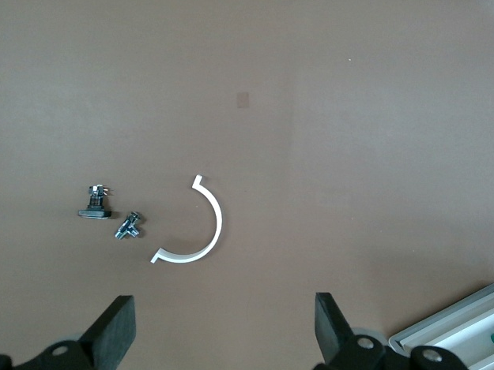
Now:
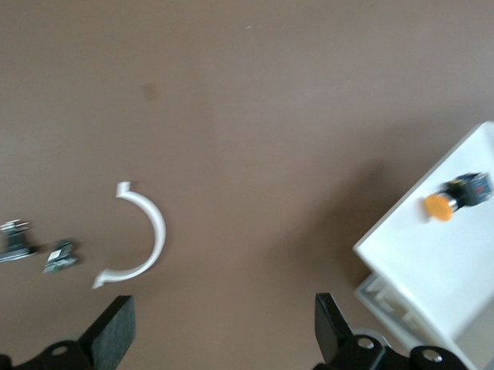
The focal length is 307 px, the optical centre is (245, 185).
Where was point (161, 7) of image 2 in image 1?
[273, 26]
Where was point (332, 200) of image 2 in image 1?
[388, 242]
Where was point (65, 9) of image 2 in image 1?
[189, 14]
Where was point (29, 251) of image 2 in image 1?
[104, 214]
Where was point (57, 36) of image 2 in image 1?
[177, 36]
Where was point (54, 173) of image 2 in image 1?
[143, 153]
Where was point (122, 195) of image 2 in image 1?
[194, 186]
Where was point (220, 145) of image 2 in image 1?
[294, 163]
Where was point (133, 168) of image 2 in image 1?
[210, 165]
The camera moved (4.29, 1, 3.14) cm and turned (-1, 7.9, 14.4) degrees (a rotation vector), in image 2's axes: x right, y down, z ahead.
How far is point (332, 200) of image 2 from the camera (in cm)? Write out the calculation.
Same point in image 1: (388, 242)
Lens distortion: small
Corrected for the turn = (388, 242) rotated by (1, -7.9, -14.4) degrees = (348, 203)
Disparity in x = 348 - 332 = 16 px
Pixels from centre = 348 - 245 = 103 px
Depth = (focal length × move right - pixels from centre × move ahead) / disparity = (307 × 4.29 - 103 × 3.14) / 16 = (1317.03 - 323.42) / 16 = 993.61 / 16 = 62.1 cm
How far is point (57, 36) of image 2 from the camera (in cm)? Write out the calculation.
Same point in image 1: (177, 36)
Lens distortion: small
Corrected for the turn = (177, 36) rotated by (1, -7.9, -14.4) degrees = (92, 50)
Disparity in x = 92 - 57 = 35 px
Pixels from centre = 92 - 245 = -153 px
Depth = (focal length × move right - pixels from centre × move ahead) / disparity = (307 × 4.29 - (-153) × 3.14) / 35 = (1317.03 - (-480.42)) / 35 = 1797.45 / 35 = 51.4 cm
